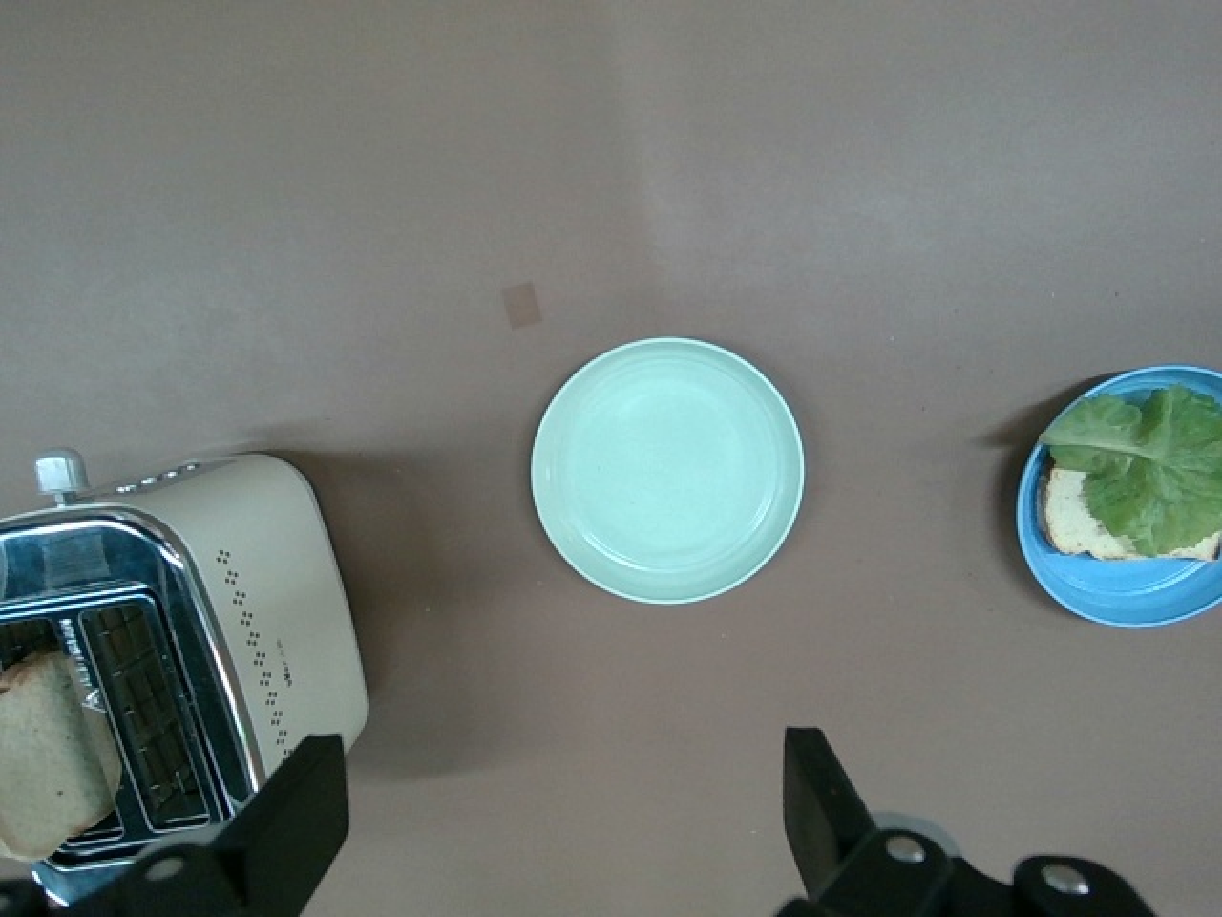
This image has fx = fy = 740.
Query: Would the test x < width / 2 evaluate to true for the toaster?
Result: yes
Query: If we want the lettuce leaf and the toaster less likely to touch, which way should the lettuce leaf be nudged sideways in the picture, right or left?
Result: right
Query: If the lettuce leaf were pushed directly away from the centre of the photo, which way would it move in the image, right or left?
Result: right
